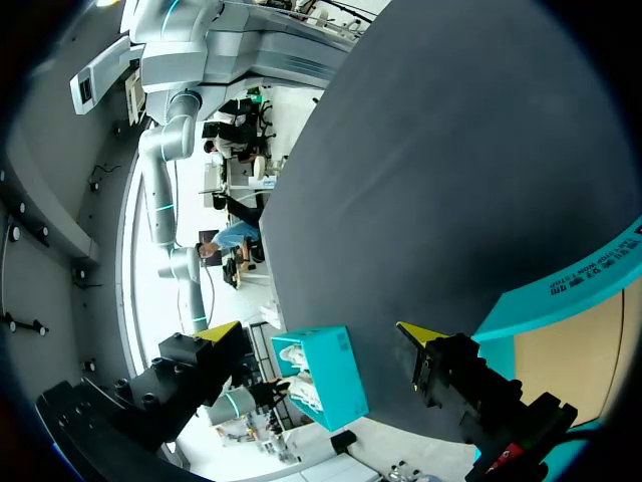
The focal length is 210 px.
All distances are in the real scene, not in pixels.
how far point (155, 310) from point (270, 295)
It's about 193 centimeters.
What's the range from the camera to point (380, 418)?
Around 44 centimeters.
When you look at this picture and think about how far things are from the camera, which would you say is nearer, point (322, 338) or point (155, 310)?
Looks like point (322, 338).
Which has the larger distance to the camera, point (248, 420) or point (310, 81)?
Farther: point (248, 420)
